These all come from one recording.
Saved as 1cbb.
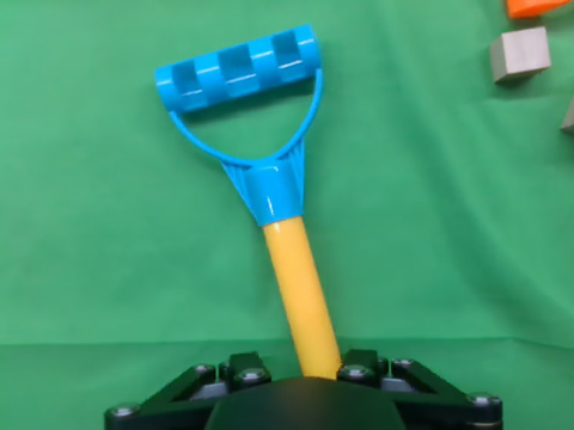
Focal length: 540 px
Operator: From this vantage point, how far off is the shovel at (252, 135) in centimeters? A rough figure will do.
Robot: approximately 27 cm
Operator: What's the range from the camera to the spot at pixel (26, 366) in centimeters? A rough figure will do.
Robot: approximately 28 cm
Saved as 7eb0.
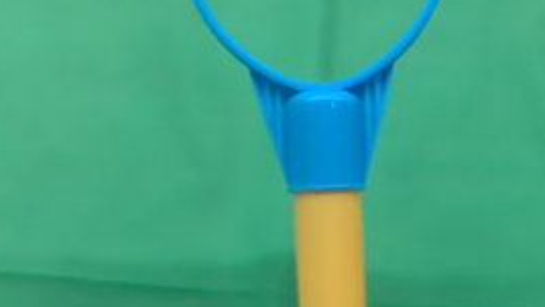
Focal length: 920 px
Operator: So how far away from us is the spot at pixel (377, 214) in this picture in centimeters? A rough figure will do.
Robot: approximately 37 cm
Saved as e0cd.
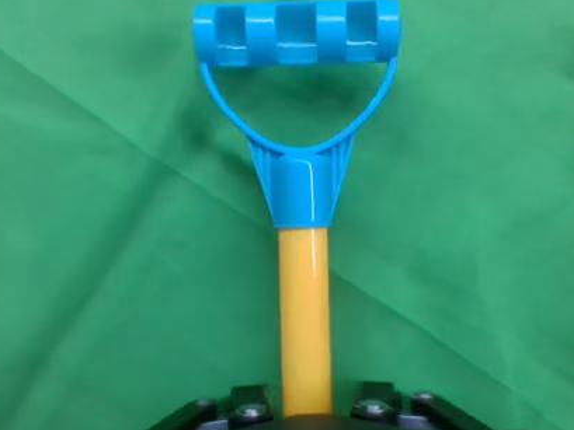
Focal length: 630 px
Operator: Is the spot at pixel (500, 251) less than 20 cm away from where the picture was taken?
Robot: no
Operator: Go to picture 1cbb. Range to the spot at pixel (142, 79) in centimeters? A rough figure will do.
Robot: approximately 27 cm
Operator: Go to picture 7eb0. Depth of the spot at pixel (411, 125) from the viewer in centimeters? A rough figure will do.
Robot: approximately 39 cm
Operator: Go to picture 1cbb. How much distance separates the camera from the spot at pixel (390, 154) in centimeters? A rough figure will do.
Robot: approximately 26 cm
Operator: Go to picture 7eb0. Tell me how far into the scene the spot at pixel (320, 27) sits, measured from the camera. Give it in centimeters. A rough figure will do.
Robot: approximately 40 cm
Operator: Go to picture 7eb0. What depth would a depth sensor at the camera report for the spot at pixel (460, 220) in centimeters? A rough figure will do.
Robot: approximately 37 cm
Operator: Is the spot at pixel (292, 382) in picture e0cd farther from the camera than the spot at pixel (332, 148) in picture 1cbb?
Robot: no
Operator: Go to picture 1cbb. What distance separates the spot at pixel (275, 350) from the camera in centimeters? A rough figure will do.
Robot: approximately 27 cm
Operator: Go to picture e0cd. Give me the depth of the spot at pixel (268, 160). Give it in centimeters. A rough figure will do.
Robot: approximately 20 cm
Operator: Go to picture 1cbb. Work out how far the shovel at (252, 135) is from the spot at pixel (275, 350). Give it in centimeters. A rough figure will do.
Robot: approximately 11 cm
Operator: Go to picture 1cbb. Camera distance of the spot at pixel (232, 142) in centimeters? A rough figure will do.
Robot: approximately 27 cm
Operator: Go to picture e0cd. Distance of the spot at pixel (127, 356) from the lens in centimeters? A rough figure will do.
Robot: approximately 28 cm
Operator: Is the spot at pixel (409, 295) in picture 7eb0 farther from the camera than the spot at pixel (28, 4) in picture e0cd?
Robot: yes
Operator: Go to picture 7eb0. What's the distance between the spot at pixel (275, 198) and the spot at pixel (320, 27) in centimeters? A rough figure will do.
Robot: approximately 8 cm
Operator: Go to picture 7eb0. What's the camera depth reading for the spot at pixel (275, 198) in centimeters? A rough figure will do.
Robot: approximately 37 cm
